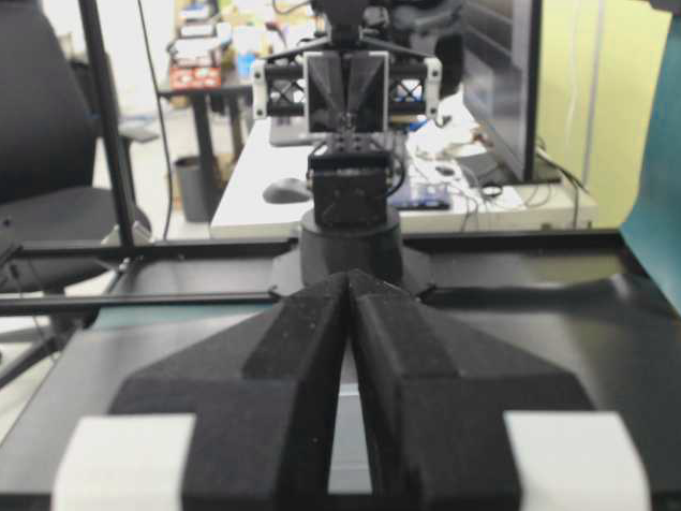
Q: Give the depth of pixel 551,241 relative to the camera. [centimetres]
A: about 87.2cm
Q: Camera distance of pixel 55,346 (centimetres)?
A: about 172.2cm
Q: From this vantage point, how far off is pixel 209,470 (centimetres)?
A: about 7.9cm
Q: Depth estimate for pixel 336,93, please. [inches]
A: about 21.6in
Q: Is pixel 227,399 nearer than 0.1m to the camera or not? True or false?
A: true
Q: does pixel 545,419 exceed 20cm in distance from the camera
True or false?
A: false
